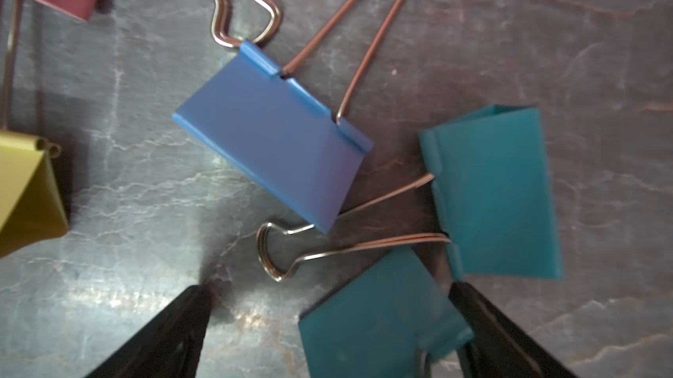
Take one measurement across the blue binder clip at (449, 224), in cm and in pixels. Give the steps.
Physical span ≈ 5.0 cm
Opposite edges: (435, 127), (457, 278)
Apparent span = sqrt((457 - 435)^2 + (278 - 127)^2) = 153 px
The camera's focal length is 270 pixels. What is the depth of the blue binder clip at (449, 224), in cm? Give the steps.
Depth = focal length * physical span / apparent span = 270 * 5.0 / 153 = 8.8 cm
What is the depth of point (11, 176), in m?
0.08
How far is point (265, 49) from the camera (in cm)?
9.1
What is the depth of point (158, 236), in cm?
9.5
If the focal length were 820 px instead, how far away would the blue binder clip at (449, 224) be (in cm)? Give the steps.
Depth = focal length * physical span / apparent span = 820 * 5.0 / 153 = 26.8 cm
